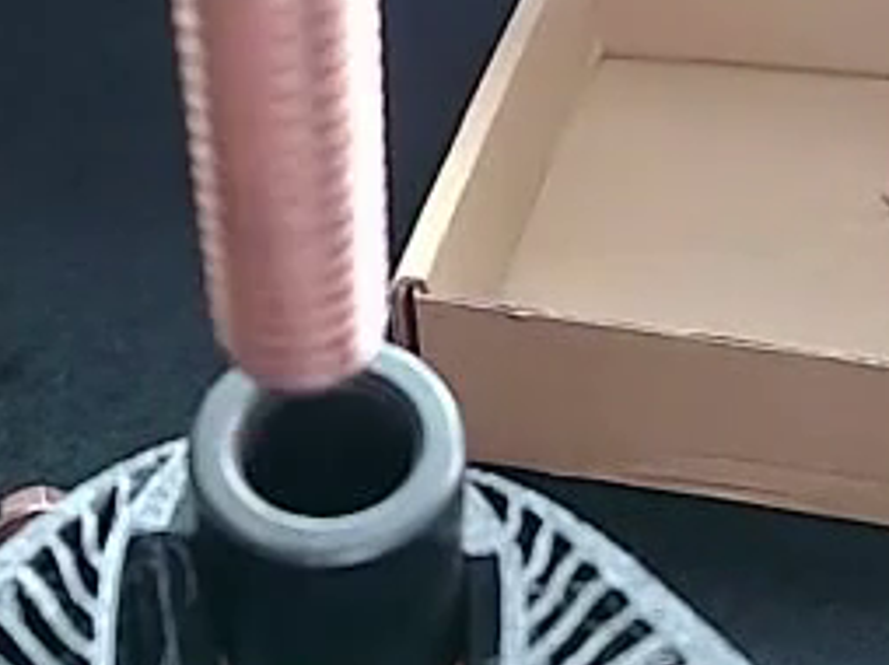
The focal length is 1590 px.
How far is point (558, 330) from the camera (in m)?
0.276
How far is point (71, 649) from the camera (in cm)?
10.5
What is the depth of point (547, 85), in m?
0.365
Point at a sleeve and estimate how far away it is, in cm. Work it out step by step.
Position in the image: (327, 649)
Endpoints: (197, 587), (467, 587)
Size in pixels = 467 − 197 = 270 px
Actual size ≈ 2.0 cm
Depth = focal length × actual size / size in pixels = 1590 × 2.0 / 270 = 11.8 cm
